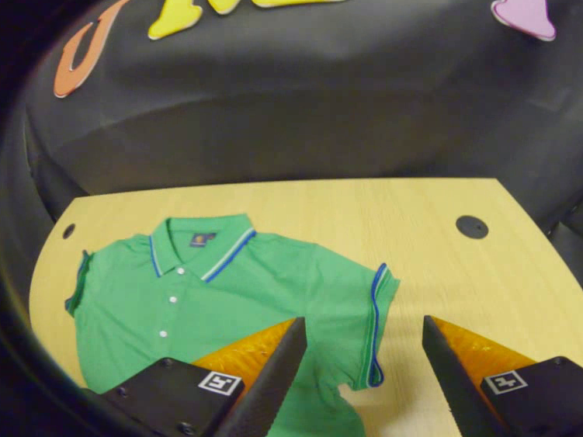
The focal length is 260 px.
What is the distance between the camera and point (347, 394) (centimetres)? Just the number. 16.7
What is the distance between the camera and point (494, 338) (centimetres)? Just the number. 16.6
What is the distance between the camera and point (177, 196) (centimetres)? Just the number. 45.8
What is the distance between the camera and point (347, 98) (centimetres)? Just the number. 32.9
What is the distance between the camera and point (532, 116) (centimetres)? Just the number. 26.0
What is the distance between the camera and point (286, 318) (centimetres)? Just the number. 24.0
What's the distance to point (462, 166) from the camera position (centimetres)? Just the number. 38.3
